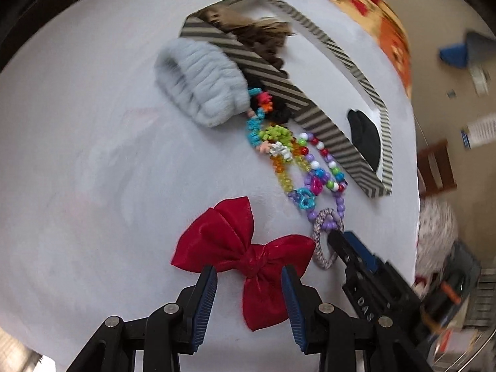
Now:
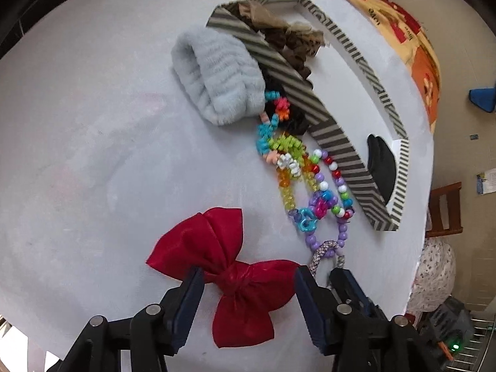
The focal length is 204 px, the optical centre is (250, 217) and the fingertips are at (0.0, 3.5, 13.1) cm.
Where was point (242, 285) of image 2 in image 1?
[262, 265]
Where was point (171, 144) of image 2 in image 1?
[172, 152]
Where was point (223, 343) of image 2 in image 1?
[255, 326]
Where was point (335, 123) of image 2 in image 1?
[315, 106]
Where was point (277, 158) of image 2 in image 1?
[269, 147]
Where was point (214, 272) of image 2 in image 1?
[234, 258]
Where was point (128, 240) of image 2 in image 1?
[150, 246]
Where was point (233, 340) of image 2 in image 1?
[263, 321]
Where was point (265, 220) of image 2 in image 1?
[269, 204]
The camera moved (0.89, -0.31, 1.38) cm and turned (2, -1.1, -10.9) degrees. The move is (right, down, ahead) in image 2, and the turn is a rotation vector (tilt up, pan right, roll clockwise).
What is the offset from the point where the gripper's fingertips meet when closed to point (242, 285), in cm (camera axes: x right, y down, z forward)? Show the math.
Match in image 1: (262, 265)
Lens distortion: small
With the camera's turn undone = (262, 265) rotated by (-2, 1.1, 10.9) degrees = (256, 274)
Disparity in x = 256 − 242 = 14 px
Pixels from centre = 256 − 250 = 6 px
Depth = (focal length × move right − pixels from centre × move ahead) ÷ disparity = (204 × 0.89 − 6 × 1.38) ÷ 14 = (181.56 − 8.28) ÷ 14 = 173.28 ÷ 14 = 12.4 cm
Right of the camera ≈ -0.5 cm
Down from the camera ≈ 4.3 cm
From the fingertips = (right, down, depth) − fingertips = (-0.5, 4.3, 12.4) − (0.0, 3.5, 13.1) = (-0.5, 0.8, -0.7) cm
Between the fingers? yes
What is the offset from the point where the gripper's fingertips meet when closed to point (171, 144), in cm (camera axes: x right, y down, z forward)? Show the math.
Match in image 1: (172, 152)
Lens distortion: too large to triangulate
Estimated depth ≈ 12.6 cm
Right of the camera ≈ -5.4 cm
Down from the camera ≈ -5.0 cm
From the fingertips = (right, down, depth) − fingertips = (-5.4, -5.0, 12.6) − (0.0, 3.5, 13.1) = (-5.4, -8.5, -0.5) cm
Between the fingers? no
